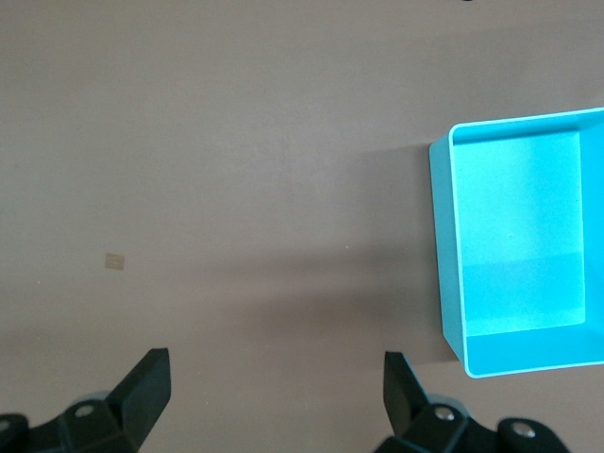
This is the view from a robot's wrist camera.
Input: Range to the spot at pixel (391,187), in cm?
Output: 54.0 centimetres.
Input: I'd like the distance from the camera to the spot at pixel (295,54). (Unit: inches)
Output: Depth: 20.6 inches.
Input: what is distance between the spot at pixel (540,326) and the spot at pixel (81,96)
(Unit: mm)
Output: About 769 millimetres, straight-line.
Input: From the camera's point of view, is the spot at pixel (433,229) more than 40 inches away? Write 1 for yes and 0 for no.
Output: 0
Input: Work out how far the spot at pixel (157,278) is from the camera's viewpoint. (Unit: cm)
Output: Roughly 55.4 centimetres.
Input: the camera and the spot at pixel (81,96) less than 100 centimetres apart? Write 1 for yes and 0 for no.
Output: 1
